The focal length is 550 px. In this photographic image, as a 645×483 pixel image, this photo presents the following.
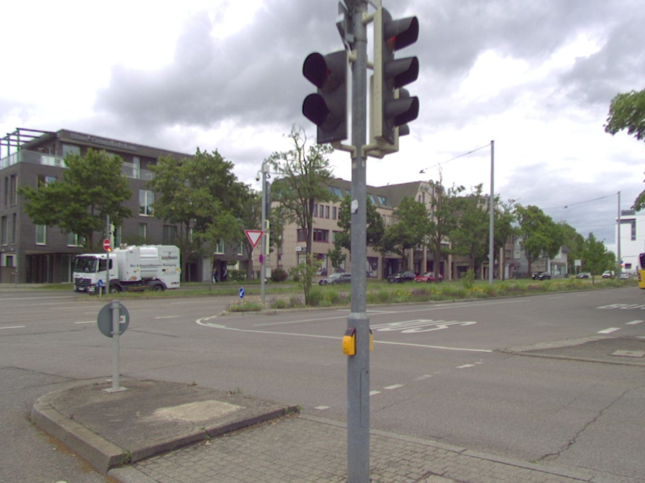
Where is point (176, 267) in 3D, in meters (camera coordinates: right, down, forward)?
(-9.53, 1.70, 36.13)

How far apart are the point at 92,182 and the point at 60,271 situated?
1593cm

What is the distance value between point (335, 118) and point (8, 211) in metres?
55.4

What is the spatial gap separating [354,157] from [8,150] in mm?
57189

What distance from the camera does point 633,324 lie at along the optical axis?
13.2m

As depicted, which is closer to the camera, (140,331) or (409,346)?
(409,346)

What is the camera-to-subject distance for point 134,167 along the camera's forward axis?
190 ft

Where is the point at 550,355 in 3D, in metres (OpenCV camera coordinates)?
(3.75, 1.82, 8.96)

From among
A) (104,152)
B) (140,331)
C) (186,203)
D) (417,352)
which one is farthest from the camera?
(186,203)

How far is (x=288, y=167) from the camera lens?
43305 millimetres

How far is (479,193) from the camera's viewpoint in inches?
2616

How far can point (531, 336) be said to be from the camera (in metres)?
10.9

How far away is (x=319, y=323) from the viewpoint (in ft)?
48.8

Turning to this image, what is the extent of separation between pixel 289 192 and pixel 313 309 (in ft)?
66.2

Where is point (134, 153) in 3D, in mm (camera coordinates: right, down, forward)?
(-19638, -8909, 58754)

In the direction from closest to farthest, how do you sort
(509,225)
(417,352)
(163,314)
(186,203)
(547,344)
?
(417,352) → (547,344) → (163,314) → (186,203) → (509,225)

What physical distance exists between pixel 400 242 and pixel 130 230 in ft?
124

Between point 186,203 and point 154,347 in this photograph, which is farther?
point 186,203

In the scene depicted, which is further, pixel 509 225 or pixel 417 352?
pixel 509 225

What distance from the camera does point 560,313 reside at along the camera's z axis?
17.1 metres

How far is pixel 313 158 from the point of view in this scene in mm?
40521

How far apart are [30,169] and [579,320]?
4891 centimetres

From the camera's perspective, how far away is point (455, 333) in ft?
39.3
